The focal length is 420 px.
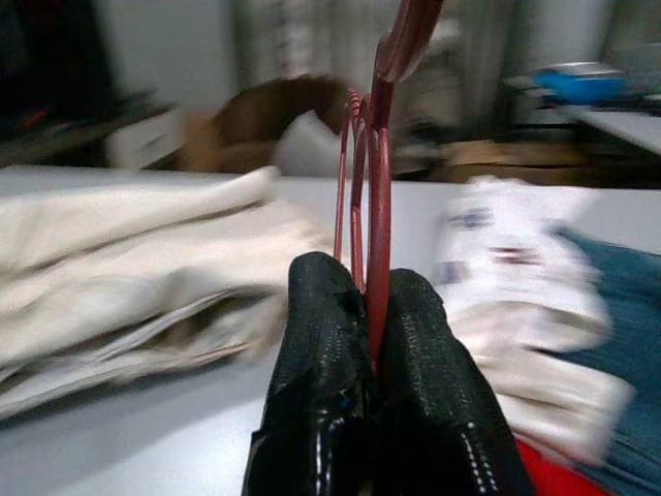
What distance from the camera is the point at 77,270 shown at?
0.349 m

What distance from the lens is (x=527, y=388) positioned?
25.5cm

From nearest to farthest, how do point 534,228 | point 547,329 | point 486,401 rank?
point 486,401 → point 547,329 → point 534,228

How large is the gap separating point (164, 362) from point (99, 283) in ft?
0.244

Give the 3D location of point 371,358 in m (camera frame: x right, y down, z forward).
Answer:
(0.006, 0.019, 0.070)

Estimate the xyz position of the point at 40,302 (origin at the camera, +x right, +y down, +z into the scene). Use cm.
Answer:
(-20.8, 4.0, 29.4)

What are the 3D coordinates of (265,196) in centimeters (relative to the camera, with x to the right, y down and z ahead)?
(-8.2, -5.9, 50.5)

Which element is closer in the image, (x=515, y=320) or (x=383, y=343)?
(x=383, y=343)

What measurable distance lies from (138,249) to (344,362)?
37.7cm

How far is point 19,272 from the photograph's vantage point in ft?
1.107

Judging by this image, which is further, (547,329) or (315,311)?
(547,329)

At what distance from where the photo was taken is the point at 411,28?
6.2cm

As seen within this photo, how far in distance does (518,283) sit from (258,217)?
0.922 ft

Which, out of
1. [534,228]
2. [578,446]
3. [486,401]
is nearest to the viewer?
[486,401]

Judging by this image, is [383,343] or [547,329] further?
[547,329]

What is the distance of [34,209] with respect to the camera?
0.382 metres

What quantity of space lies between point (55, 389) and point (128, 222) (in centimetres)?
17.7

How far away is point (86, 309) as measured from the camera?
28.1cm

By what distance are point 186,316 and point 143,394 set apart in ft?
0.208

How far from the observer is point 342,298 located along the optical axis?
7.5cm

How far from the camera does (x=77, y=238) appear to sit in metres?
0.378

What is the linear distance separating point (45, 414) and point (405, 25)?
1.129 feet

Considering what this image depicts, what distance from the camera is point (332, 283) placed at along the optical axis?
0.078 metres
